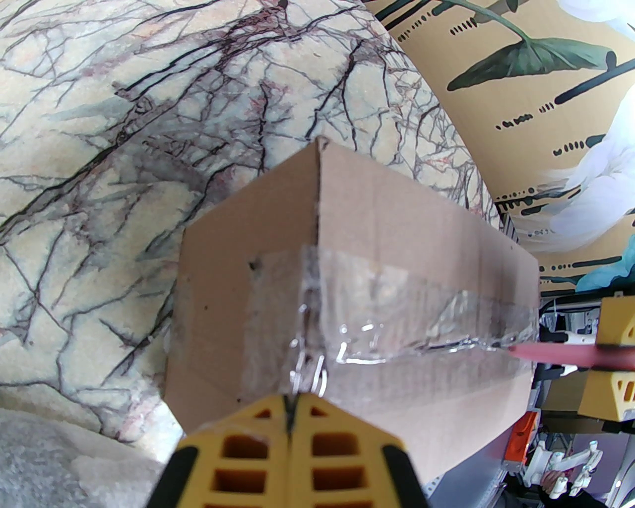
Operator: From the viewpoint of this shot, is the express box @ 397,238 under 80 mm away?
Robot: no
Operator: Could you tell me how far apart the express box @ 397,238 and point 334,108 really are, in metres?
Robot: 0.271 m
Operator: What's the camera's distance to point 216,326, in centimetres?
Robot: 13.3 cm
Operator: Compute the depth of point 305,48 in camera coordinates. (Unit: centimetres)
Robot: 32.9 cm
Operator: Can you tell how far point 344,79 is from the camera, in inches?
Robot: 13.9 in
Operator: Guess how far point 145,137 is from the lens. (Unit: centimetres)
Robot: 22.7 cm
